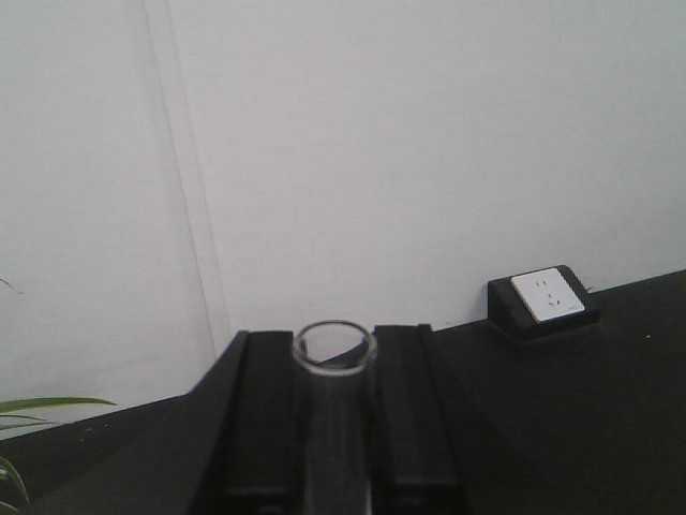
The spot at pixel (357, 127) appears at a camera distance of 721 millimetres.
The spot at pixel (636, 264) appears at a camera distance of 942 millimetres.
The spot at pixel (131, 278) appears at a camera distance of 687 millimetres.
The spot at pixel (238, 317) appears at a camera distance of 746 millimetres.
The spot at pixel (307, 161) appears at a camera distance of 713 millimetres.
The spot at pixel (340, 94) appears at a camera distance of 701 millimetres.
